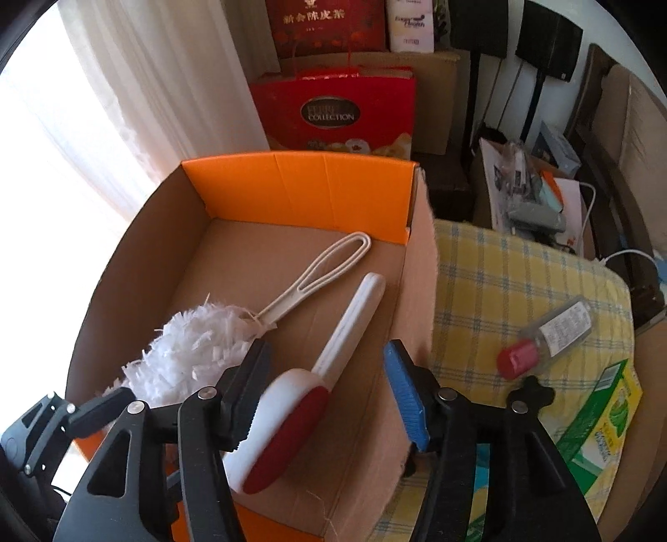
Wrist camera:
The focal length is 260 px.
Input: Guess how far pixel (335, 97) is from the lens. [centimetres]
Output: The camera is 39.4 centimeters from pixel (335, 97).
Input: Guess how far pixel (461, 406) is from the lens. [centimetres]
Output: The camera is 6.5 centimeters from pixel (461, 406).
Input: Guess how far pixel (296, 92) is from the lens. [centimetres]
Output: The camera is 39.3 centimeters from pixel (296, 92).
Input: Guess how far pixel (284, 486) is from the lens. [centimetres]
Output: The camera is 15.5 centimeters from pixel (284, 486).
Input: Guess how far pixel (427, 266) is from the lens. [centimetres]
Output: The camera is 14.0 centimeters from pixel (427, 266).
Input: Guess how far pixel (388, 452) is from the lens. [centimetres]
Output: The camera is 11.2 centimeters from pixel (388, 452).
